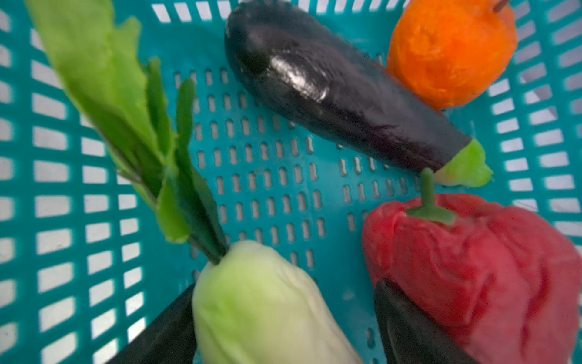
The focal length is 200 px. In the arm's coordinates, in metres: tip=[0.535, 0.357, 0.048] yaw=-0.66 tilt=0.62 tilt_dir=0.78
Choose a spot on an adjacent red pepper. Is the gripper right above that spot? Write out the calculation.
Adjacent red pepper: at (472, 267)
Spot straight below the gripper: (285, 292)
Error right in the picture ≈ 0.054 m
Error up in the picture ≈ 0.018 m
Picture right, in the arm's axes = (cos(yaw), sin(yaw)) = (cos(-0.66), sin(-0.66)) = (0.790, -0.613)
Picture up, in the arm's axes = (-sin(yaw), cos(yaw)) = (0.613, 0.790)
Move = error right · picture right + error up · picture up = 0.054 · (0.790, -0.613) + 0.018 · (0.613, 0.790) = (0.054, -0.019) m
Target = tip + move = (0.535, 0.357) + (0.054, -0.019) = (0.589, 0.338) m
Length of the move = √(0.054² + (-0.019)²) = 0.057 m
Lined up (within 0.02 m)? 0.057 ≥ 0.02, so no
